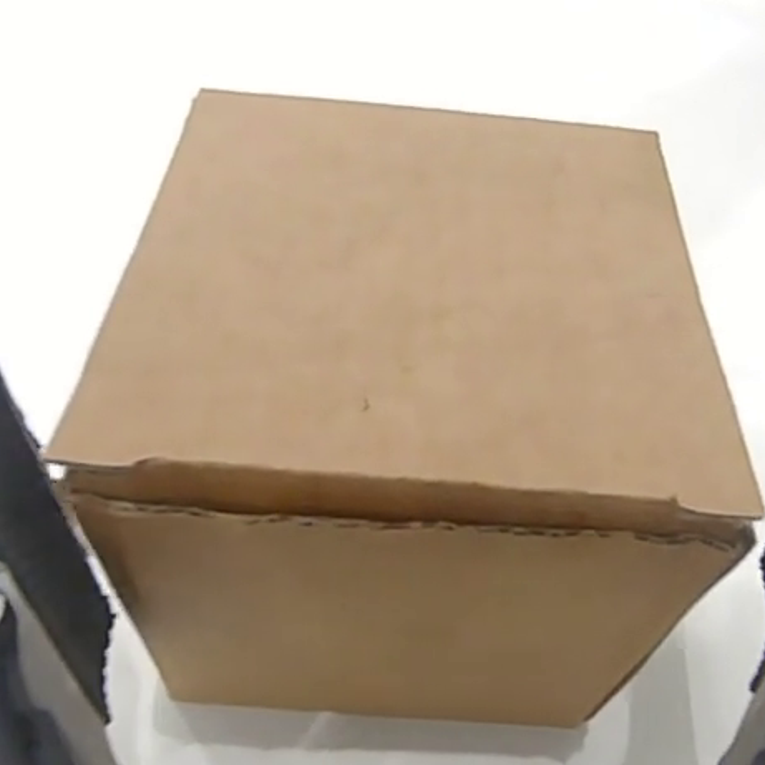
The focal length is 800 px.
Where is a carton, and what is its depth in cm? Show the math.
Location: (404, 405)
Edges: (75, 386), (743, 439)
Apparent size = sqrt((743 - 75)^2 + (439 - 386)^2) = 670 px
Actual size: about 8.1 cm
Depth = focal length * actual size / apparent size = 800 * 8.1 / 670 = 9.7 cm
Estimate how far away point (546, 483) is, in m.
0.091
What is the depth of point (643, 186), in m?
0.127
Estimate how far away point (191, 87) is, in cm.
27.4
